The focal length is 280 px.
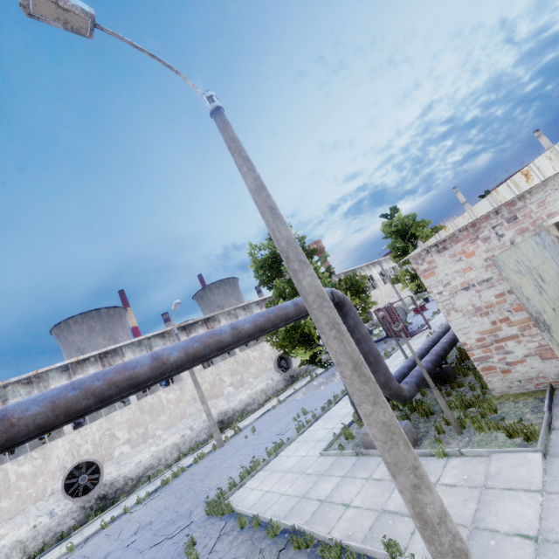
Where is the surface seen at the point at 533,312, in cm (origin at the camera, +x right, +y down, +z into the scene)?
(515, 67, 568)

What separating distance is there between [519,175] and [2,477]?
27769 mm

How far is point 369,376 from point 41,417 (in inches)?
195

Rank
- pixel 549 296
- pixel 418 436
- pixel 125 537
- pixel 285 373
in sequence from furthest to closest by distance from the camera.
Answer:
pixel 285 373, pixel 125 537, pixel 418 436, pixel 549 296

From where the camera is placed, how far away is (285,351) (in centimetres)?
1245

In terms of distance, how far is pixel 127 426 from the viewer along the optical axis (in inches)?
803

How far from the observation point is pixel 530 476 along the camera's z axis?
5.33 m

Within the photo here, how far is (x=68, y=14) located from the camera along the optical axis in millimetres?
4070

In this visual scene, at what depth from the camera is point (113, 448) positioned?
19469 mm

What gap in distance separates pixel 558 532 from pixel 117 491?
76.0ft

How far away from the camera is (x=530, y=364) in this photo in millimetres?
7914

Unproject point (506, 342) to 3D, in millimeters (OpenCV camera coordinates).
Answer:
(6665, 1862, 8219)

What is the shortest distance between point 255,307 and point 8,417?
90.7 ft

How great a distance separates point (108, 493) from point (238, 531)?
15.4 m

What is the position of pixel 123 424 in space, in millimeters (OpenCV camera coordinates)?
(-11348, 10585, 20344)

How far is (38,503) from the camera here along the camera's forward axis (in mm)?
16484

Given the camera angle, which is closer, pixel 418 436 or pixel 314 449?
pixel 418 436

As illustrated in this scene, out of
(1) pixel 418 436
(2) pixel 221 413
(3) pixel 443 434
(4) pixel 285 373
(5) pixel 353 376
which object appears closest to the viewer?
(5) pixel 353 376

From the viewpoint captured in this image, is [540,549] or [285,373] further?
[285,373]

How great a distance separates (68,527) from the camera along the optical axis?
54.9 ft

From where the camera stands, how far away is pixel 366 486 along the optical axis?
24.6 feet

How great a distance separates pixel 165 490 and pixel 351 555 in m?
14.5

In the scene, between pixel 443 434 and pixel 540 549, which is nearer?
pixel 540 549
